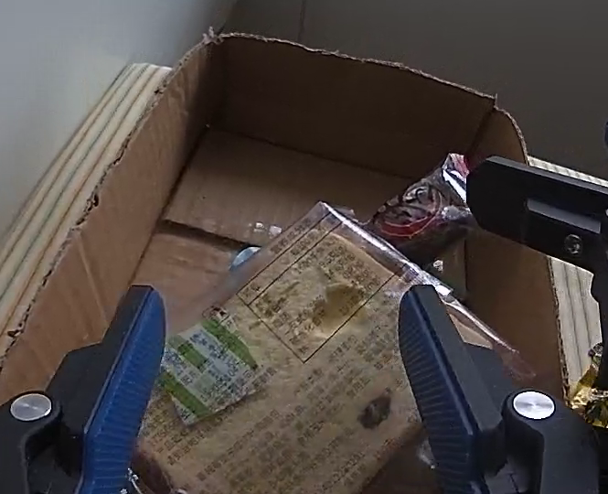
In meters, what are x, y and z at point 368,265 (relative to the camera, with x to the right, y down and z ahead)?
(0.021, 0.006, 0.181)

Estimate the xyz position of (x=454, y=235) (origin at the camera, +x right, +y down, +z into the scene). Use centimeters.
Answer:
(6.5, -0.4, 23.9)

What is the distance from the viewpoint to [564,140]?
2.479 feet

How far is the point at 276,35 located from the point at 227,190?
498 mm

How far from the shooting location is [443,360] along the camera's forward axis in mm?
96

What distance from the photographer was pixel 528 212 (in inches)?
4.73

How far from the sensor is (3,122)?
0.723 feet

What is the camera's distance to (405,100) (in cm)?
28.7

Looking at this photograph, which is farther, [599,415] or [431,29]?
[431,29]

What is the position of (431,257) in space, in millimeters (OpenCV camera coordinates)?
(56, 5, 244)

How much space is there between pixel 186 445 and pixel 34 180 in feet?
0.578

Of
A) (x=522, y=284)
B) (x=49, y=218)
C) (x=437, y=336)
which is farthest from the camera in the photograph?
(x=49, y=218)

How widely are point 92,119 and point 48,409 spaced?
0.269 m

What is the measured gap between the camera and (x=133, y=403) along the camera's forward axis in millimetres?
94

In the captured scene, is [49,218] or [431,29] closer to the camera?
[49,218]

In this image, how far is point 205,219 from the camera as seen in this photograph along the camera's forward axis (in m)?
0.266

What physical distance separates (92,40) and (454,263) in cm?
23.3

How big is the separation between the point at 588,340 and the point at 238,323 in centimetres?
19.2

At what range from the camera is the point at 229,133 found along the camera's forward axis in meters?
0.310

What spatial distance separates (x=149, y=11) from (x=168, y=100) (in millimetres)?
166

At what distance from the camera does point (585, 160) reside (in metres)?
0.773

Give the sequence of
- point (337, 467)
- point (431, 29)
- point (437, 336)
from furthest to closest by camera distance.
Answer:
point (431, 29)
point (337, 467)
point (437, 336)
